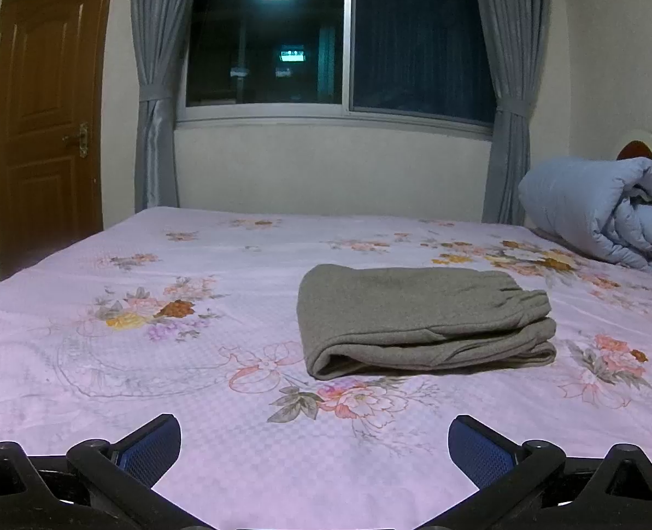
- For this image, determine the depth of the spot at <120, 429>. Answer in centimeters. No need to be exact. Say it as you would aloud.
- twenty-seven centimetres
- whats closer to the camera the spot at <408, 449> or the spot at <3, 117>
- the spot at <408, 449>
- Is the spot at <415, 441> less than 11 centimetres out from the lens? Answer yes or no.
- no
